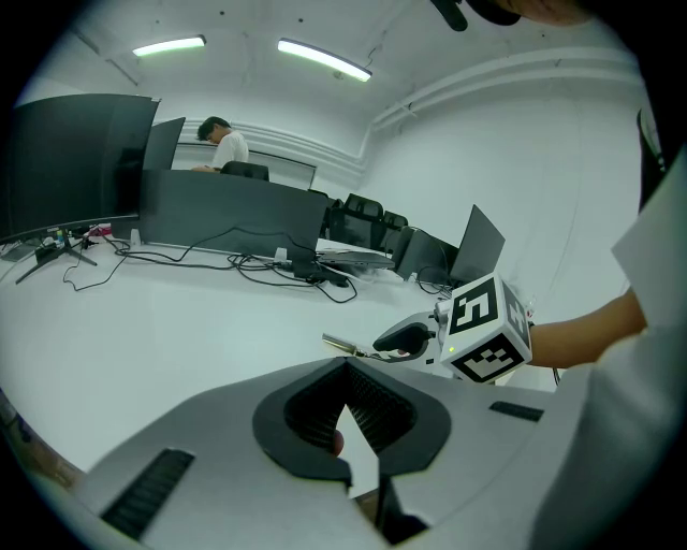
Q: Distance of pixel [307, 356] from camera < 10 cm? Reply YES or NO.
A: NO
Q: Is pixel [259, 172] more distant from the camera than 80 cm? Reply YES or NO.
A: YES
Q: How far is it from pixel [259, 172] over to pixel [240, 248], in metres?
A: 0.837
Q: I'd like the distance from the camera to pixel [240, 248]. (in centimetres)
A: 48.0
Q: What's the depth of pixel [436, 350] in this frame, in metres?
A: 0.161
